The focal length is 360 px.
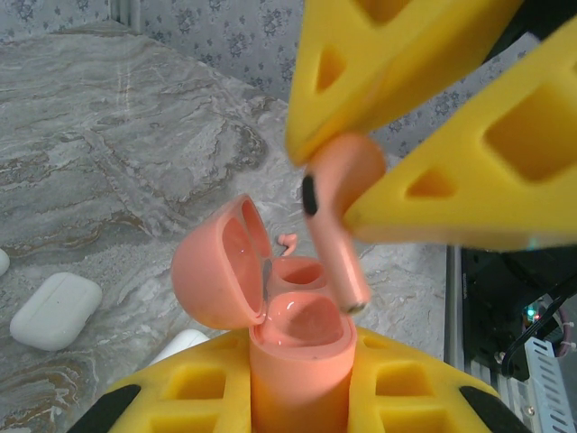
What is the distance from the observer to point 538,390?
1.215 feet

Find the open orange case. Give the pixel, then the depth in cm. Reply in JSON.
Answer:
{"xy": [297, 334], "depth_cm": 6.8}

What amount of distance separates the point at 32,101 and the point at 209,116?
225 mm

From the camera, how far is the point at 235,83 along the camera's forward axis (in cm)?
64.0

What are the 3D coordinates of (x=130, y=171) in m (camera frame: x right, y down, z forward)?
(-0.189, -0.052, 0.408)

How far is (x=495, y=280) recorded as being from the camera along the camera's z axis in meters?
0.409

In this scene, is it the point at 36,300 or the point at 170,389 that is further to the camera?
the point at 36,300

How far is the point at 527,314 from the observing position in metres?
0.441

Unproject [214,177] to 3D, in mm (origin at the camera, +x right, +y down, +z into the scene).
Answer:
(-99, -50, 447)

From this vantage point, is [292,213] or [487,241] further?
[292,213]

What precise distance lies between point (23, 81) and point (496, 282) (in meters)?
0.649

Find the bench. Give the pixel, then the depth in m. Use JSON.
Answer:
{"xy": [108, 135], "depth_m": 0.440}

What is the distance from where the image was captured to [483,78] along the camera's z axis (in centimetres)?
58.2

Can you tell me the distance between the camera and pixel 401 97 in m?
0.072

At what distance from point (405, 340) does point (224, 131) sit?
37.2cm

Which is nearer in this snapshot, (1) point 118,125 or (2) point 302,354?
(2) point 302,354

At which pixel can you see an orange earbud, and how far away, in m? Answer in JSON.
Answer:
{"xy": [338, 216], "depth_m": 0.059}

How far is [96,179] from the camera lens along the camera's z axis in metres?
0.385

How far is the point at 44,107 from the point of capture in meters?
0.440

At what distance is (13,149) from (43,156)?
3.1 cm
